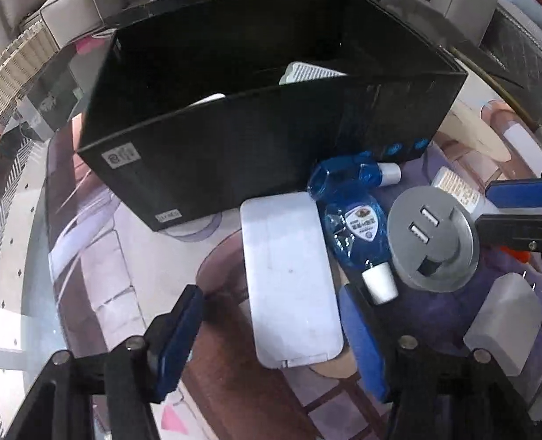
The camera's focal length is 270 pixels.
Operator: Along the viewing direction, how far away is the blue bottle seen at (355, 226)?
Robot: 12.3 centimetres.
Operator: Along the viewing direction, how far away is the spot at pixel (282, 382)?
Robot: 11.0 centimetres.
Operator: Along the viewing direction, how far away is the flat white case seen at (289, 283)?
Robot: 12.5 centimetres.
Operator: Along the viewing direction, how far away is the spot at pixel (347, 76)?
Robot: 8.6 centimetres.
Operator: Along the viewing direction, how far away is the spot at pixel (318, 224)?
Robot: 13.6 centimetres.
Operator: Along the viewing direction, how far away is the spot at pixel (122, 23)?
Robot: 34.8 centimetres.
